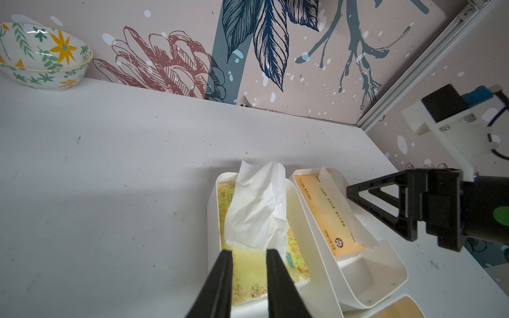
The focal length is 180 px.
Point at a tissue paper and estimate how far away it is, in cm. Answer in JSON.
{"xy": [255, 220], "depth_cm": 20.3}
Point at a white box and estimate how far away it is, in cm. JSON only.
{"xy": [317, 293], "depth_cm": 20.9}
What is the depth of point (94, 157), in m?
0.25
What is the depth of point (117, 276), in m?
0.18
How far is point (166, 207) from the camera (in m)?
0.24
